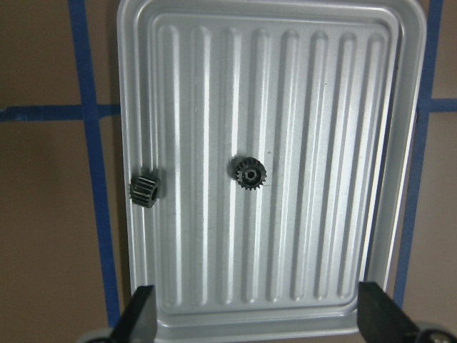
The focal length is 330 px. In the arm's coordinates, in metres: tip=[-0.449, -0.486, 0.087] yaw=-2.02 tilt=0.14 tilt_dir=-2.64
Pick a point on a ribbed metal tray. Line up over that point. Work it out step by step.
Ribbed metal tray: at (321, 142)
Going straight down, the gripper lands at: (231, 224)
Error right in the picture ≈ 0.068 m
Error up in the picture ≈ 0.059 m
Picture right, in the arm's axes = (cos(yaw), sin(yaw)) = (cos(-2.02), sin(-2.02)) = (-0.434, -0.901)
Picture up, in the arm's axes = (-sin(yaw), cos(yaw)) = (0.901, -0.434)
Move = error right * picture right + error up * picture up = 0.068 * (-0.434, -0.901) + 0.059 * (0.901, -0.434) = (0.024, -0.087) m
New position = tip + move = (-0.449, -0.486) + (0.024, -0.087) = (-0.425, -0.573) m
Distance to move = sqrt(0.024^2 + (-0.087)^2) = 0.090 m
Already lined up (within 0.02 m)? 0.090 >= 0.02, so no
